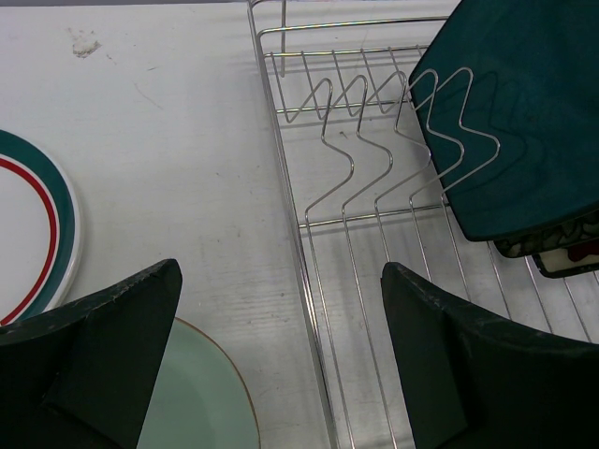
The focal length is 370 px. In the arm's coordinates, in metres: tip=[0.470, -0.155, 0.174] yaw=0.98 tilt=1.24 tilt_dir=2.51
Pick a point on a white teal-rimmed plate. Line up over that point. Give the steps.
White teal-rimmed plate: pixel (40, 217)
Going straight down, the gripper lands at: (262, 315)
Error right in the picture ≈ -0.179 m
Error up in the picture ≈ 0.070 m
Picture right, in the arm's axes = (cos(yaw), sin(yaw)) = (cos(0.98), sin(0.98)) = (0.557, 0.830)
Picture up, in the arm's axes = (-sin(yaw), cos(yaw)) = (-0.830, 0.557)
Move = error right × picture right + error up × picture up = -0.179 × (0.557, 0.830) + 0.070 × (-0.830, 0.557) = (-0.158, -0.110) m
Goal = tip + move = (0.470, -0.155) + (-0.158, -0.110) = (0.312, -0.265) m
Distance to move = √((-0.158)² + (-0.110)²) = 0.193 m
Lined up already (within 0.02 m)? 0.193 ≥ 0.02, so no
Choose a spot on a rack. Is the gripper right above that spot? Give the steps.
Rack: pixel (365, 194)
Going straight down, the gripper lands at: (262, 315)
Error right in the picture ≈ 0.090 m
Error up in the picture ≈ 0.110 m
Picture right, in the arm's axes = (cos(yaw), sin(yaw)) = (cos(0.98), sin(0.98)) = (0.557, 0.830)
Picture up, in the arm's axes = (-sin(yaw), cos(yaw)) = (-0.830, 0.557)
Move = error right × picture right + error up × picture up = 0.090 × (0.557, 0.830) + 0.110 × (-0.830, 0.557) = (-0.041, 0.136) m
Goal = tip + move = (0.470, -0.155) + (-0.041, 0.136) = (0.429, -0.019) m
Distance to move = √((-0.041)² + 0.136²) = 0.142 m
Lined up (within 0.02 m)? 0.142 ≥ 0.02, so no
